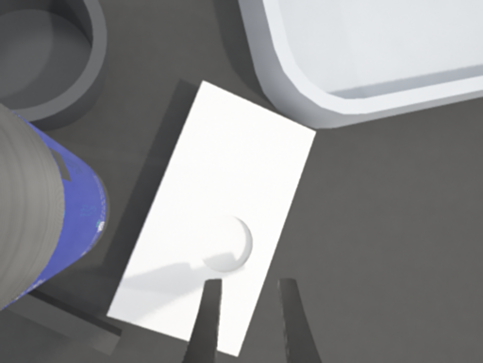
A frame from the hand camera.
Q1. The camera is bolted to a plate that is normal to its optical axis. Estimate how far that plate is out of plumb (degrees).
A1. 76

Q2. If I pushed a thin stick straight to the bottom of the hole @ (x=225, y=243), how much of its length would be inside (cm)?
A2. 0.5

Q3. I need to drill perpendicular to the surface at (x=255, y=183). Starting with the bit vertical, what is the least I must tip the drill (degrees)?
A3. 0

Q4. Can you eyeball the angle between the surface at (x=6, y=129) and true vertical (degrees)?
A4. 21

